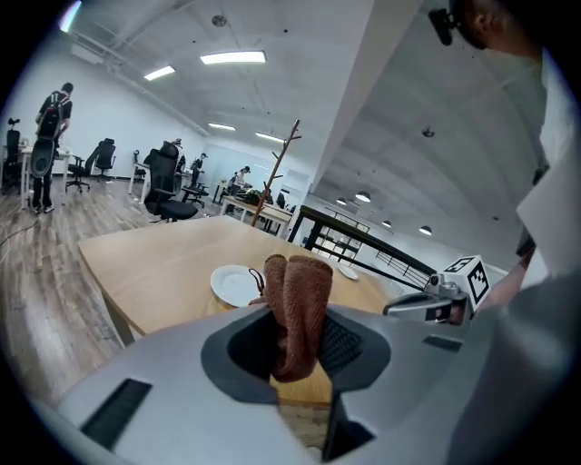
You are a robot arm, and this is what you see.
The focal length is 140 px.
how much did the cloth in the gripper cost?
i can't tell what it cost from a photo.
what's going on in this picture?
a gripper is holding a brown cloth near a wooden table with white plates on it, with people, desks and office chairs in the background.
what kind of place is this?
it looks like a big open office or workspace with white walls and a high ceiling.
Nearer to camera: the surface at x=226, y=139, or the brown cloth near x=298, y=310?
The brown cloth near x=298, y=310.
Work out how far the surface at x=277, y=219 is from the camera's viewpoint.
1.78 m.
How far do you reckon the surface at x=393, y=139 is from the brown cloth near x=298, y=310?
4.15 m.
